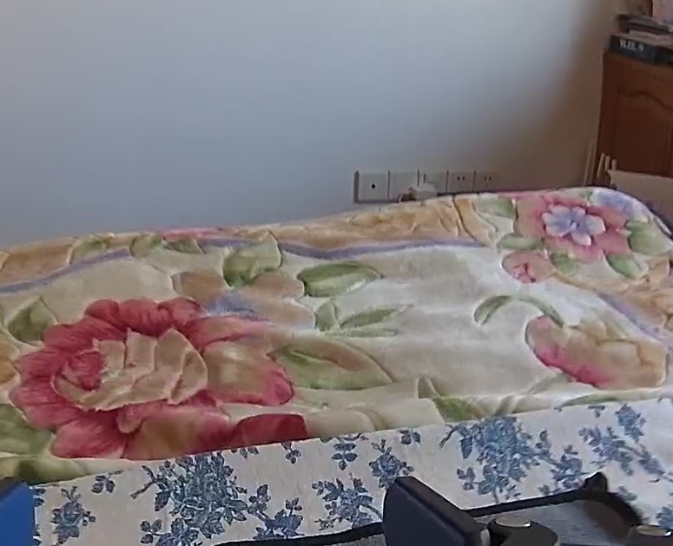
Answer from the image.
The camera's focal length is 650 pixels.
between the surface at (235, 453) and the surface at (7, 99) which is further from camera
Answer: the surface at (7, 99)
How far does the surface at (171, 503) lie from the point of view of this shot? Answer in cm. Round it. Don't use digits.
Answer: forty centimetres
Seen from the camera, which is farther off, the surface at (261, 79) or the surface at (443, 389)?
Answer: the surface at (261, 79)
